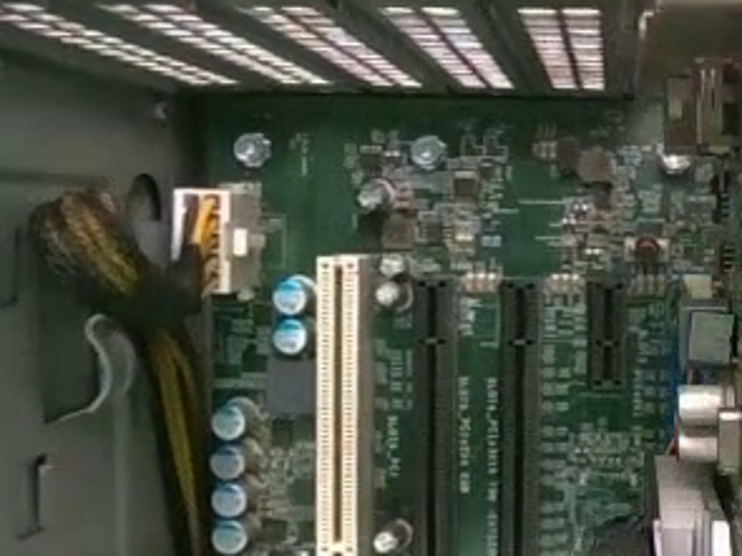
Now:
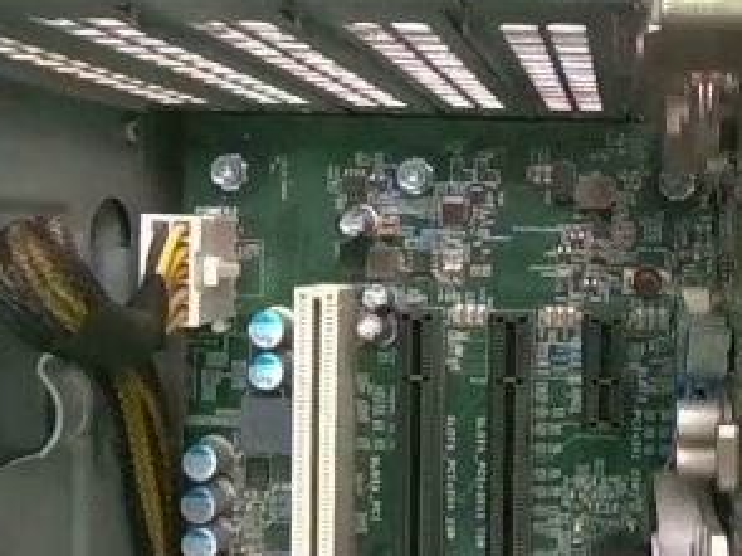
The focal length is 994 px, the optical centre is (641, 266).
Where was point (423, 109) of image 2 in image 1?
[437, 89]
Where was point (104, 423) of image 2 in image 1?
[142, 384]
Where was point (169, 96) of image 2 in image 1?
[200, 78]
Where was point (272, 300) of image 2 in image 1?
[294, 270]
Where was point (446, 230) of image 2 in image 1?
[458, 203]
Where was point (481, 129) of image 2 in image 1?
[490, 107]
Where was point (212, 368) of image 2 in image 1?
[237, 335]
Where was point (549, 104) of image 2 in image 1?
[556, 83]
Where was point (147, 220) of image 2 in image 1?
[179, 193]
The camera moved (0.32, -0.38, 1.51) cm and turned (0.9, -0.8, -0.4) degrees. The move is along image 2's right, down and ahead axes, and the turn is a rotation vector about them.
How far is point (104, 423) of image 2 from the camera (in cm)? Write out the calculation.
Match in image 1: (142, 384)
Lens distortion: small
Corrected for the turn = (142, 384) rotated by (-0.9, 0.8, 0.4) degrees = (157, 396)
Parallax in x = 157 - 104 = 53 px
Pixels from centre = 157 - 641 = -484 px
Depth = (focal length × move right - pixels from centre × move ahead) / parallax = (994 × 0.32 - (-484) × 1.51) / 53 = (318.08 - (-730.84)) / 53 = 1048.92 / 53 = 19.8 cm
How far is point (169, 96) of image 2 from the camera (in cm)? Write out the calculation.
Match in image 1: (200, 78)
Lens distortion: small
Corrected for the turn = (200, 78) rotated by (-0.9, 0.8, 0.4) degrees = (219, 92)
Parallax in x = 219 - 169 = 50 px
Pixels from centre = 219 - 641 = -422 px
Depth = (focal length × move right - pixels from centre × move ahead) / parallax = (994 × 0.32 - (-422) × 1.51) / 50 = (318.08 - (-637.22)) / 50 = 955.3 / 50 = 19.1 cm
